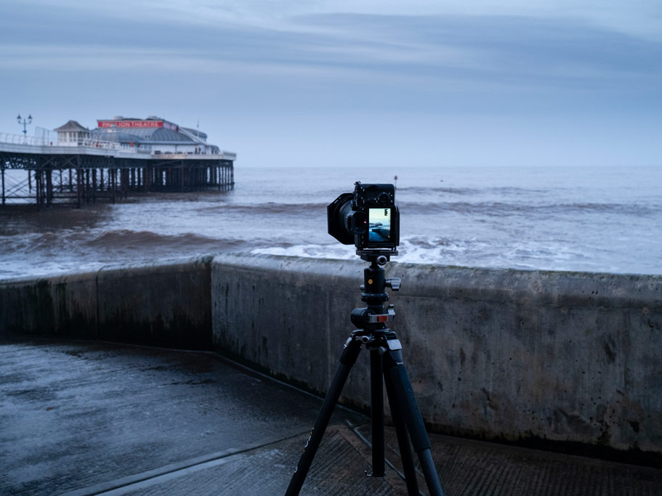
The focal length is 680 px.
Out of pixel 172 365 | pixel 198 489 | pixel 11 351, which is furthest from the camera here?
pixel 11 351

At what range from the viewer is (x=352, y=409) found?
3.53 metres

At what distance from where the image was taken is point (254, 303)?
419cm

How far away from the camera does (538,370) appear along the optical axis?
2985 millimetres

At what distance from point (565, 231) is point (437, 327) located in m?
29.7

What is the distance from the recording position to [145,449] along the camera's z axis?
306 cm

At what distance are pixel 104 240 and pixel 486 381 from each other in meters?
27.3

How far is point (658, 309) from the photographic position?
275 cm

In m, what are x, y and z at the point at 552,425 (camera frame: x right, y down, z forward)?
(0.96, 0.77, 2.96)

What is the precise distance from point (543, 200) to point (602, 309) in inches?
2210

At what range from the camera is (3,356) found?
17.1 feet

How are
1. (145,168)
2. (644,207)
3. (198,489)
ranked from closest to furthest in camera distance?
1. (198,489)
2. (644,207)
3. (145,168)

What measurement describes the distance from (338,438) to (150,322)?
2405 mm

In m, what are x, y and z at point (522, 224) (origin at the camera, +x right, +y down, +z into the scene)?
(10.08, -1.26, 35.84)

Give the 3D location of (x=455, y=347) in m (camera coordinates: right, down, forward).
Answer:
(0.58, 0.46, 3.16)

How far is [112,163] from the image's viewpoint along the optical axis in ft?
187

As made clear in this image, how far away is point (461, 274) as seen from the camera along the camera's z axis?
10.4 feet

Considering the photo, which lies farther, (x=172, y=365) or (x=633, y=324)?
(x=172, y=365)

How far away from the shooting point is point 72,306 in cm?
580

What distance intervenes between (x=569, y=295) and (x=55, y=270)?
63.1 feet

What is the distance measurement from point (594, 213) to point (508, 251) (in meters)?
21.2

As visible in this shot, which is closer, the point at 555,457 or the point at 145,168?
the point at 555,457

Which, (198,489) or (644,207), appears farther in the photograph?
(644,207)
